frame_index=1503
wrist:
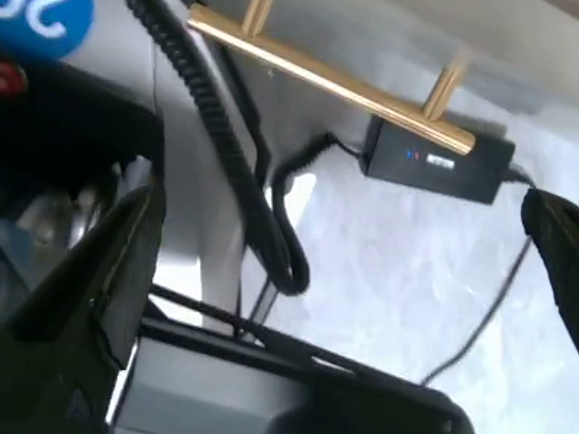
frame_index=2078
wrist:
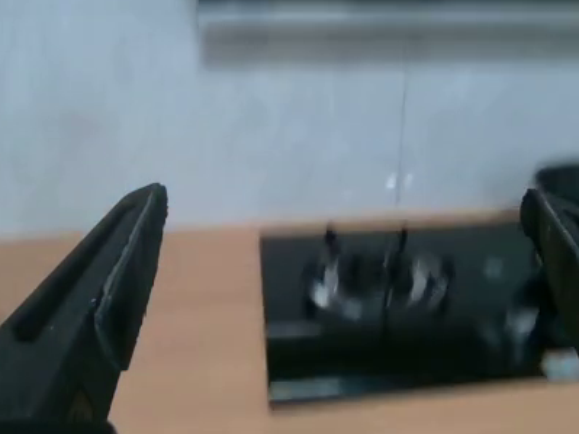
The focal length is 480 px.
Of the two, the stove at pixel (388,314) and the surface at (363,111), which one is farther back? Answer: the surface at (363,111)
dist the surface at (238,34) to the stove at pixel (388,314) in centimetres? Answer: 54.0 cm
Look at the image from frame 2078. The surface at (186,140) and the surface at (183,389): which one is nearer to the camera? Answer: the surface at (183,389)
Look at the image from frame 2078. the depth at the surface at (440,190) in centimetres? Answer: 102.3 cm
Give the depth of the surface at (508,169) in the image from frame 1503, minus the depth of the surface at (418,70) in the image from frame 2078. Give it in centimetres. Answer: -21.5 cm
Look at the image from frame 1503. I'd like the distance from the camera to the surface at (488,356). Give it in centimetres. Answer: 87.8 cm
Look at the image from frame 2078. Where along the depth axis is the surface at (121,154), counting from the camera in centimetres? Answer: 90.8 cm
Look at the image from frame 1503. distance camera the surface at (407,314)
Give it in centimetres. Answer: 82.9 cm
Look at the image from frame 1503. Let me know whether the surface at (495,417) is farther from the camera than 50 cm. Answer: yes
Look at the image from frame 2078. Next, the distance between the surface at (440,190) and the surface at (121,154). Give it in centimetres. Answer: 65.3 cm
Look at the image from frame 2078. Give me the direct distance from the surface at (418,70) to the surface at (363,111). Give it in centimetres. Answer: 12.8 cm
